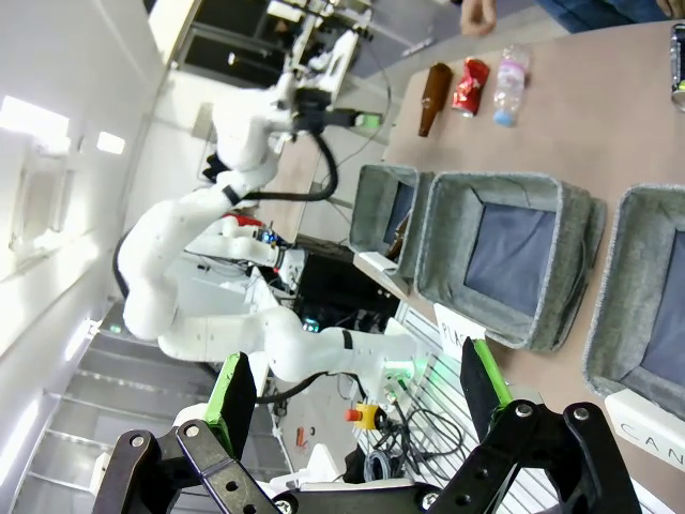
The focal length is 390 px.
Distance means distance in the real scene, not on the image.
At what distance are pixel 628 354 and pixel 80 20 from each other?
3614 millimetres

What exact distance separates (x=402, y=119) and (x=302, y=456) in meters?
3.288

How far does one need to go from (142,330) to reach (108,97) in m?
3.863

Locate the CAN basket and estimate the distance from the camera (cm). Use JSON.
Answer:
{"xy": [632, 269], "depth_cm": 35.1}

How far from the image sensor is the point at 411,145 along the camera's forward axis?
985 millimetres

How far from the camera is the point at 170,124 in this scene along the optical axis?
5.198 meters

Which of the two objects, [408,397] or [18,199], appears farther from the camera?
[18,199]

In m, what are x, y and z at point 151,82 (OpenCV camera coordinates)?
(-2.709, -2.573, 4.639)

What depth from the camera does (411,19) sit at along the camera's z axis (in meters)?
3.179

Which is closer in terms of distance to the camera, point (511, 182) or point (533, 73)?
point (511, 182)

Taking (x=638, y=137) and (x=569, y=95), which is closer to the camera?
(x=638, y=137)

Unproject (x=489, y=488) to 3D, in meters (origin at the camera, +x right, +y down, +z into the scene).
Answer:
(0.034, 0.053, 0.077)

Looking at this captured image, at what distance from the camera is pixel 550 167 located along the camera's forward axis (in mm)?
550

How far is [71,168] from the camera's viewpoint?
2.905m

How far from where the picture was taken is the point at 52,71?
80.18 inches

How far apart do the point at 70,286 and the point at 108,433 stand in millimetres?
1621

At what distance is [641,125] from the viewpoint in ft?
1.289

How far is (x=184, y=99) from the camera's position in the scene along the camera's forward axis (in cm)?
514.6
